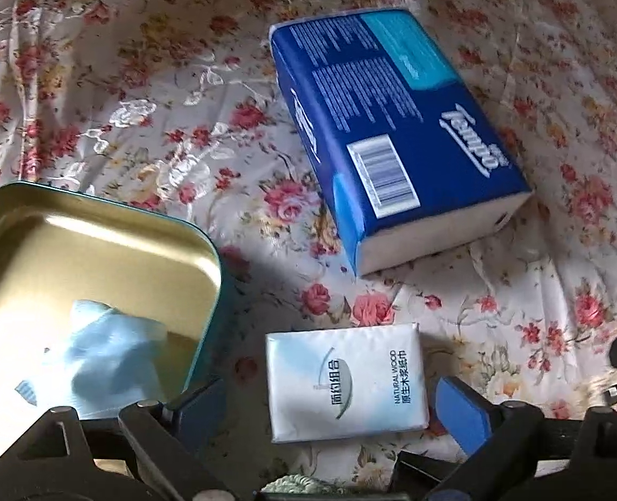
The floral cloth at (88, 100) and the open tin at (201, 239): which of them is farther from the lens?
The floral cloth
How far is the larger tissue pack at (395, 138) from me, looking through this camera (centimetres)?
18.3 centimetres
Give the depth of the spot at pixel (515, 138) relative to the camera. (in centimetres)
26.0 centimetres
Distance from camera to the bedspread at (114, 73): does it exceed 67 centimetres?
No
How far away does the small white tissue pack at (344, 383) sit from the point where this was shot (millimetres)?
173 millimetres
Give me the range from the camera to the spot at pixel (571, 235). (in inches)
8.9 inches
